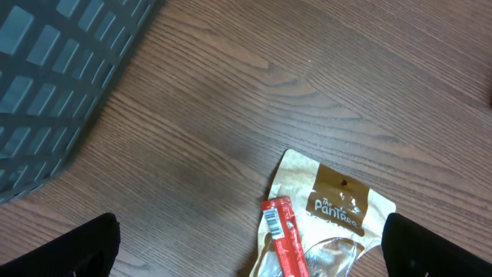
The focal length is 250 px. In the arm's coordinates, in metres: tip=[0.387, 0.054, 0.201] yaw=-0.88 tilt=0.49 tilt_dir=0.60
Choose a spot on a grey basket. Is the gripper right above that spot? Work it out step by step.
Grey basket: pixel (71, 39)
Where the gripper would land: (237, 172)
Offset right in the image ~ -0.120 m
Offset up in the image ~ 0.104 m
Image right, in the arm's axes = (cos(yaw), sin(yaw)) = (cos(-0.88), sin(-0.88)) = (0.637, -0.771)
Image up, in the arm's axes = (-sin(yaw), cos(yaw)) = (0.771, 0.637)
Move = offset right * image right + offset up * image up = -0.120 * (0.637, -0.771) + 0.104 * (0.771, 0.637) = (0.004, 0.159) m
Goal = tip + move = (0.387, 0.054) + (0.004, 0.159) = (0.391, 0.213) m
Length of the move = sqrt(0.004**2 + 0.159**2) = 0.159 m
Lined up (within 0.02 m)? 0.159 >= 0.02, so no
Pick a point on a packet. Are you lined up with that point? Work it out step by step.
Packet: pixel (342, 211)
Where the gripper would land: (237, 172)
Offset right in the image ~ 0.121 m
Offset up in the image ~ -0.043 m
Image right, in the arm's axes = (cos(yaw), sin(yaw)) = (cos(-0.88), sin(-0.88)) = (0.637, -0.771)
Image up, in the arm's axes = (-sin(yaw), cos(yaw)) = (0.771, 0.637)
Move = offset right * image right + offset up * image up = 0.121 * (0.637, -0.771) + (-0.043) * (0.771, 0.637) = (0.044, -0.121) m
Goal = tip + move = (0.387, 0.054) + (0.044, -0.121) = (0.431, -0.067) m
Length of the move = sqrt(0.044**2 + (-0.121)**2) = 0.129 m
Lined up (within 0.02 m)? 0.129 >= 0.02, so no
